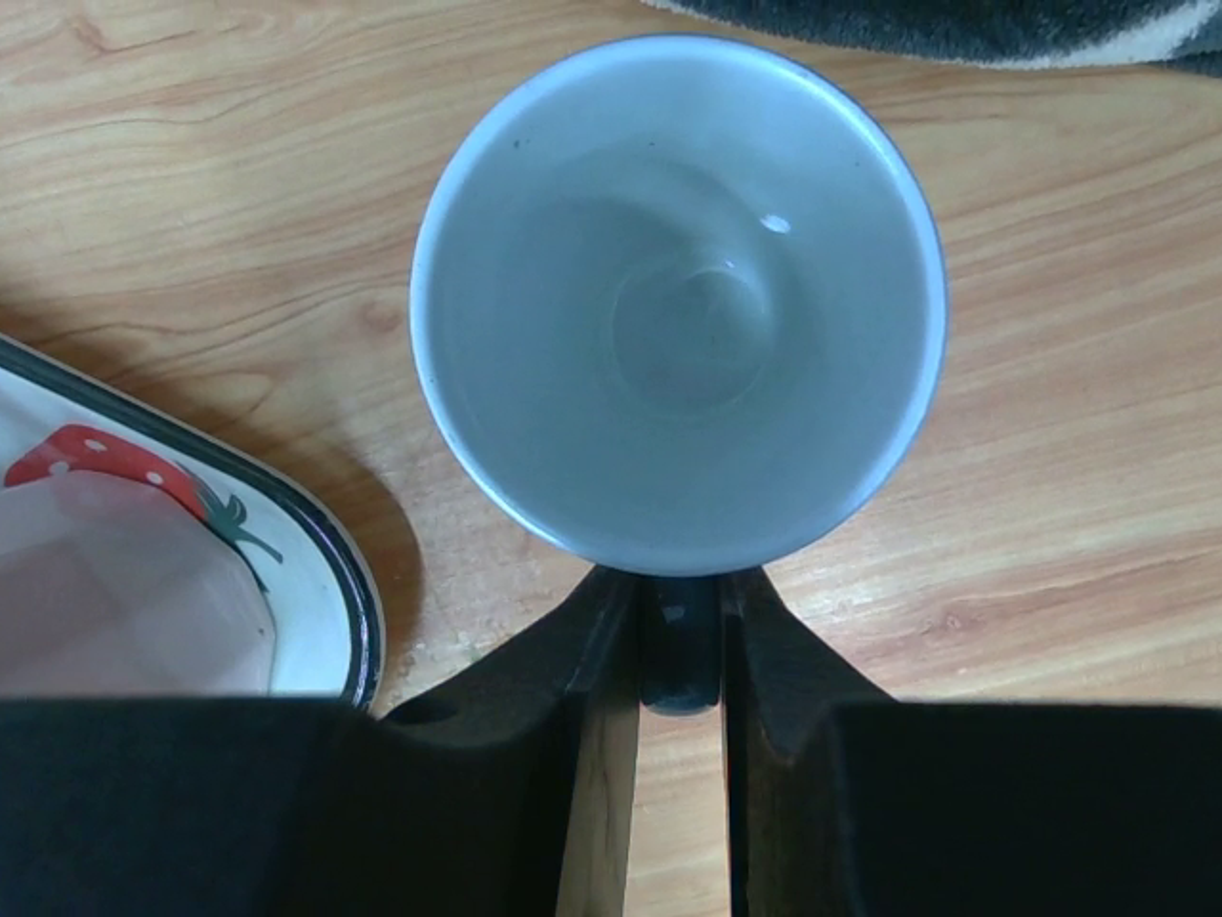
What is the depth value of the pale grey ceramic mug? Approximately 0.139 m.
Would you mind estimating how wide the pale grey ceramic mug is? Approximately 0.066 m.
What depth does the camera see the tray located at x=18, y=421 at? Approximately 0.188 m.
